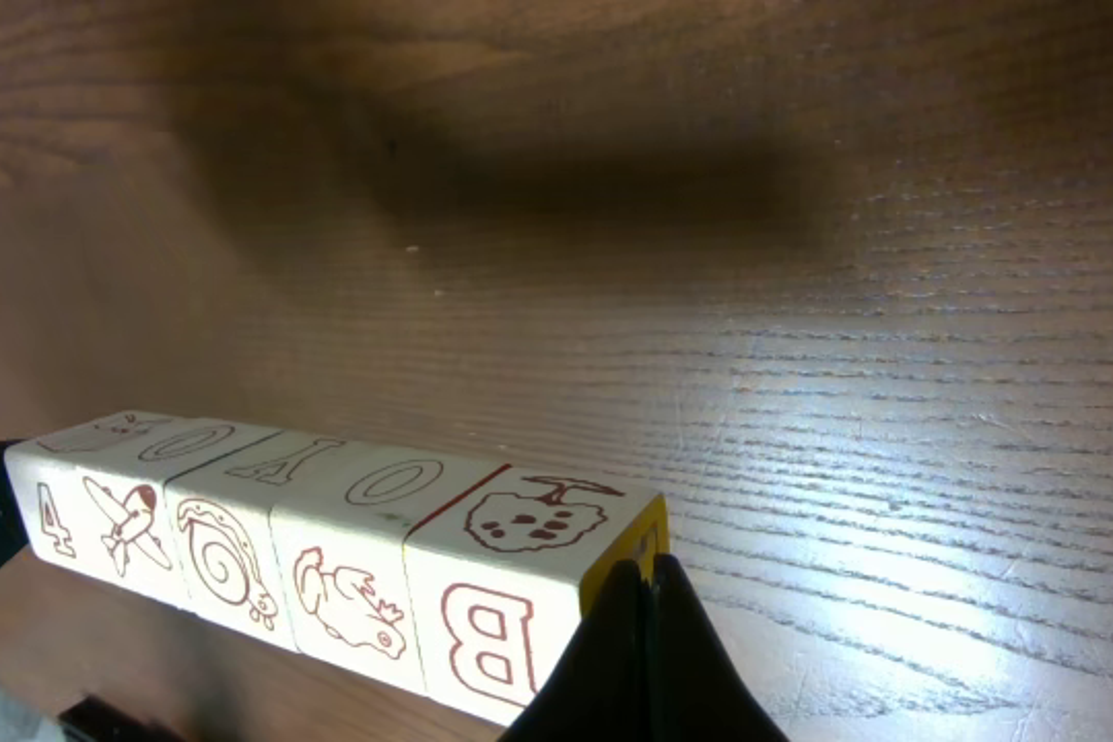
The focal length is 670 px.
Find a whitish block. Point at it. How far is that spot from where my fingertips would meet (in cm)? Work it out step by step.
Where the fingertips would meet: pixel (625, 613), depth: about 9.5 cm
Whitish block: pixel (512, 557), depth: about 9.8 cm
Ahead = object depth - fingertip depth = 9.8 - 9.5 = 0.3 cm
Right of the fingertips: about -1.7 cm
Down from the fingertips: about -0.7 cm
Distance = sqrt(ahead^2 + right^2 + down^2) = sqrt(0.3^2 + (-1.7)^2 + (-0.7)^2) = 1.9 cm
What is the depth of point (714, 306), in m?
0.180
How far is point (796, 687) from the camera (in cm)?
20.1
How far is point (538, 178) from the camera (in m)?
0.196
